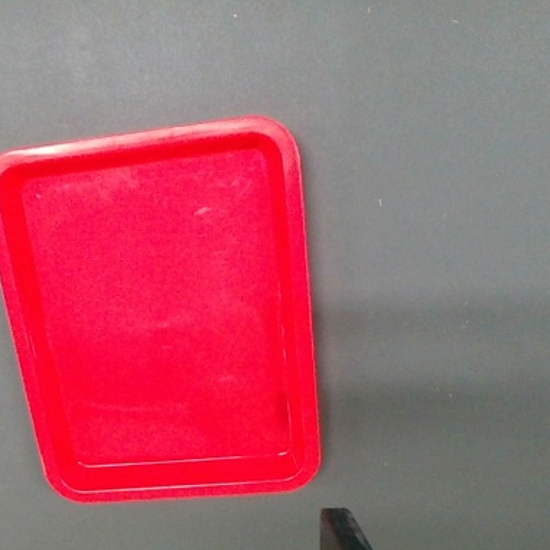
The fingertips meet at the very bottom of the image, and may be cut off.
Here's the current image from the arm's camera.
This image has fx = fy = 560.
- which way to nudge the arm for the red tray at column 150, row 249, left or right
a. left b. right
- a. left
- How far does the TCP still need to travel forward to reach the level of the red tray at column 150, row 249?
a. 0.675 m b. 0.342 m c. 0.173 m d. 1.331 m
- b. 0.342 m
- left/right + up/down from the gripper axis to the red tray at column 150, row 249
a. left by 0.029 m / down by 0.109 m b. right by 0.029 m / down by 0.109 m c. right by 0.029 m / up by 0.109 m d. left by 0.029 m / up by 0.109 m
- d. left by 0.029 m / up by 0.109 m
